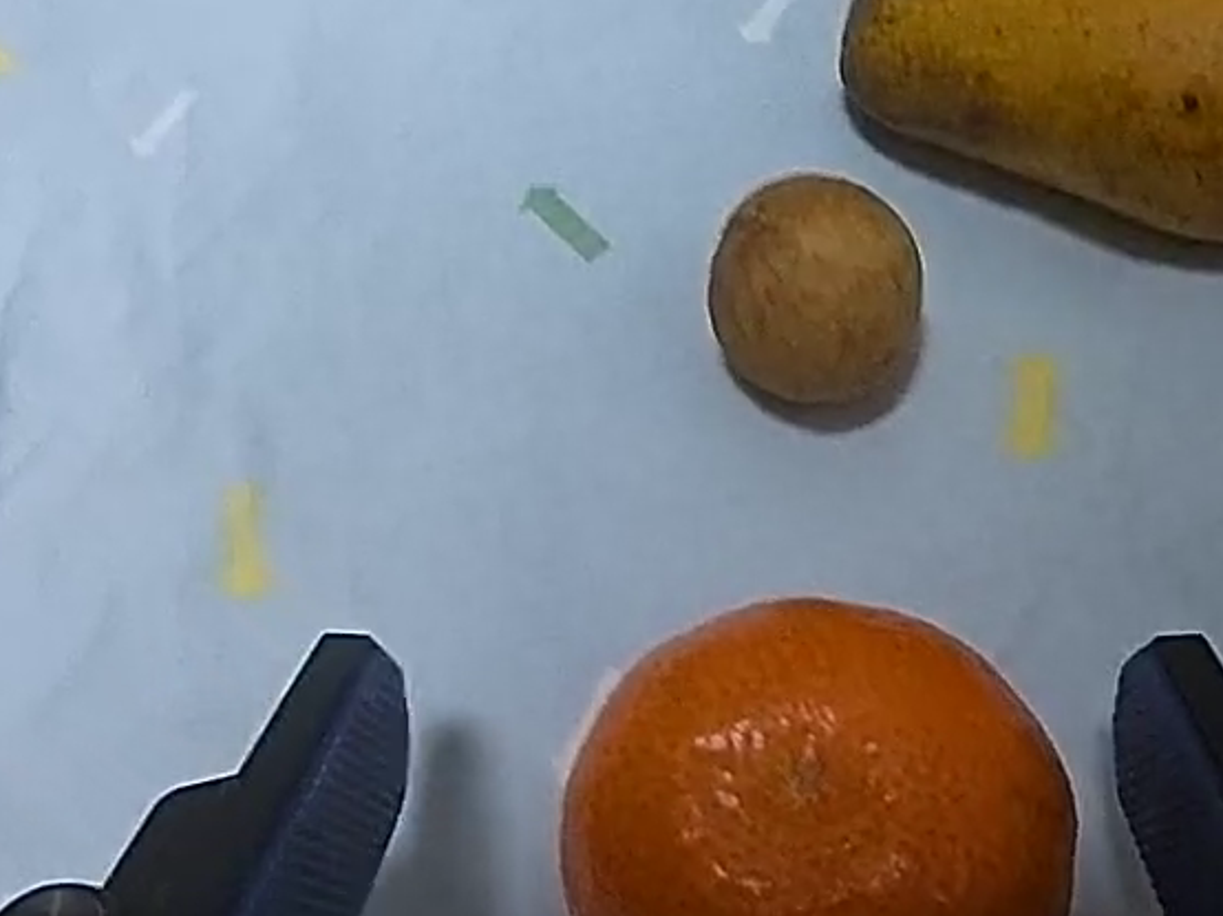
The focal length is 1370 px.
Operator: Pulled directly away from the camera, would the small brownish round fruit at 817,268 lead the way ahead of the tangerine at 817,815?
Robot: yes
Operator: If a cord tied at the lens exactly reached the tangerine at 817,815, would it be too short for the small brownish round fruit at 817,268?
Robot: yes
